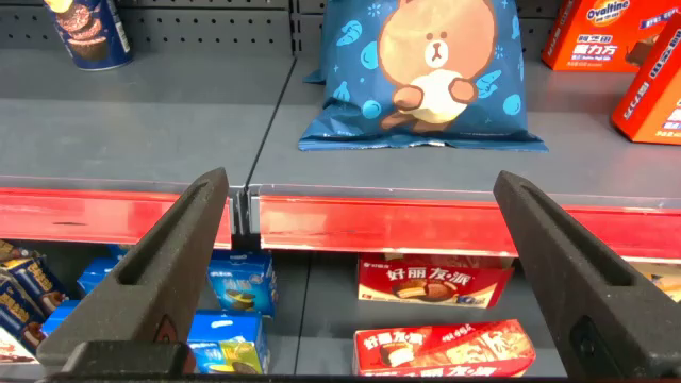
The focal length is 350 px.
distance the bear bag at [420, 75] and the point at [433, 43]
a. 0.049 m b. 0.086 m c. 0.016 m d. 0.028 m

d.

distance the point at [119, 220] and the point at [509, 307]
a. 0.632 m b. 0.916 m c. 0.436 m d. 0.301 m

a.

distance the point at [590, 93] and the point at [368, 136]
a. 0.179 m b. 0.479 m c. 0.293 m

c.

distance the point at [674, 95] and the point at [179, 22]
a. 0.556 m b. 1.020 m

a.

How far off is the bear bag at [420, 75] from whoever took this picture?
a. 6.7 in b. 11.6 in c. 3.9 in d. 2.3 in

b.

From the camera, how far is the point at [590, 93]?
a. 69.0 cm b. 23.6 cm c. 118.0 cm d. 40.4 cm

d.

